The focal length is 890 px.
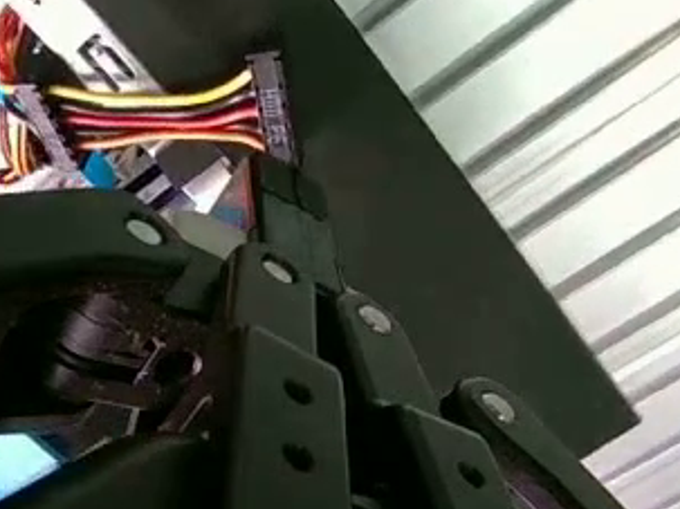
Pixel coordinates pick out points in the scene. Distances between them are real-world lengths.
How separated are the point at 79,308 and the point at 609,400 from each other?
0.519ft

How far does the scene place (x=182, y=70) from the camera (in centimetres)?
17.3

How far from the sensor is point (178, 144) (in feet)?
0.604

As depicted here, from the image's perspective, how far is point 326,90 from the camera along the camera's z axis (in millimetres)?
178

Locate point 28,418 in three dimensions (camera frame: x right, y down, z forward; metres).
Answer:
(-0.038, 0.020, 0.105)

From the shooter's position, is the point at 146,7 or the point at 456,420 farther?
the point at 146,7

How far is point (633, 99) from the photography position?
387mm

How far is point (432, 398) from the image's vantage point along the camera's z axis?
12.0cm

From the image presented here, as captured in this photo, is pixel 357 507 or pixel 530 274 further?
pixel 530 274

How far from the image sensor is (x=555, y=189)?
0.402m

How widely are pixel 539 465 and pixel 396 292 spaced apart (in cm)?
9.0

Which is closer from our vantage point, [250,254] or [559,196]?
[250,254]

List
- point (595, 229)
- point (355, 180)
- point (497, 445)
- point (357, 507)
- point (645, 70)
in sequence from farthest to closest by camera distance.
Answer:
point (595, 229) → point (645, 70) → point (355, 180) → point (497, 445) → point (357, 507)

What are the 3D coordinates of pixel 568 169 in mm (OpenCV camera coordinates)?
(97, -36, 398)

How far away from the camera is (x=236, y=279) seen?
0.377 ft

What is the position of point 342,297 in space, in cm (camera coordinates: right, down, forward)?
(0.0, 0.7, 13.6)

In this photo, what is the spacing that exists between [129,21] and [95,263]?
79 millimetres

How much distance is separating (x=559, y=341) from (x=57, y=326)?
0.141 meters

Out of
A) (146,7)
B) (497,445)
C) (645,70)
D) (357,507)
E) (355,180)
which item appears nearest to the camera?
(357,507)

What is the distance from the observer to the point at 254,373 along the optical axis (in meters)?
0.093

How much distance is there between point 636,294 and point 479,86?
13.3 cm

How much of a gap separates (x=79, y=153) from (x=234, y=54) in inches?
1.57

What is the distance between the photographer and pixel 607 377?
0.735 feet
